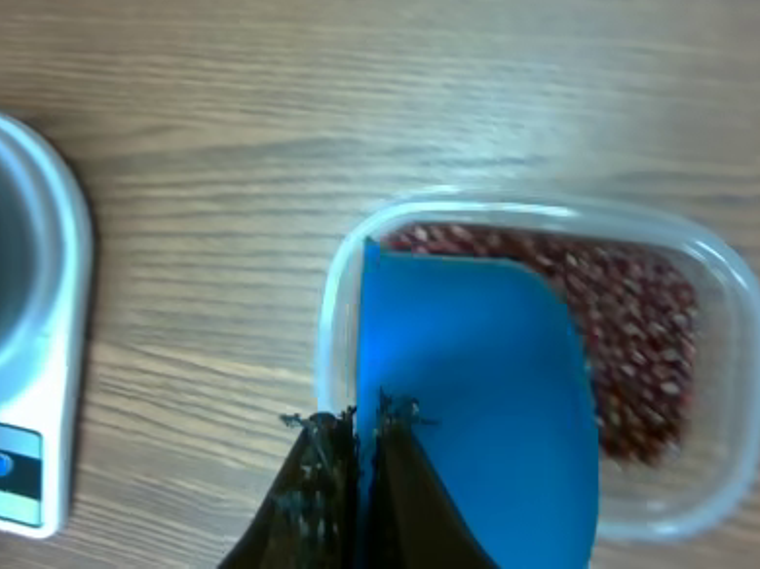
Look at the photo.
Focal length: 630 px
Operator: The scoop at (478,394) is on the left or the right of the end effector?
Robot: right
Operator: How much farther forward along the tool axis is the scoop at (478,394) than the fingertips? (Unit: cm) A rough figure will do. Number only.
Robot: 1
